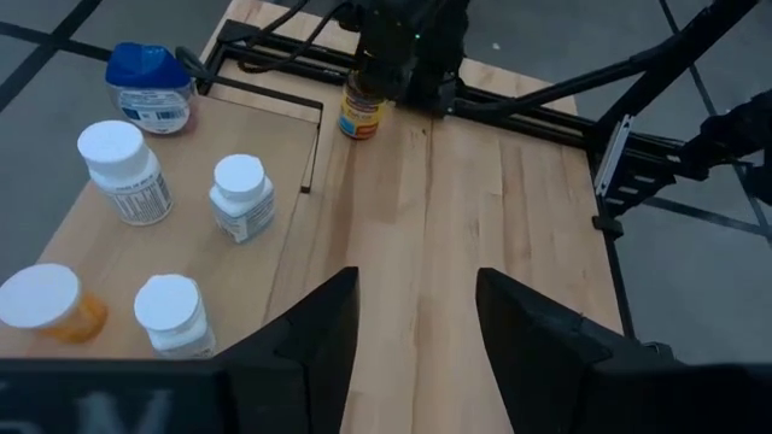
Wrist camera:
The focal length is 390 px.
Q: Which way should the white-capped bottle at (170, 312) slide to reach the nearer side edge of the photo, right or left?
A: Left.
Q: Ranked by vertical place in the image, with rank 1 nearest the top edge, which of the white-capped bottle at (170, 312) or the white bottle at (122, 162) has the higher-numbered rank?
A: The white-capped bottle.
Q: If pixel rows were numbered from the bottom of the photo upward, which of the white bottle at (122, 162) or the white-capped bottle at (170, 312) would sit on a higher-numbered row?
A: The white bottle.
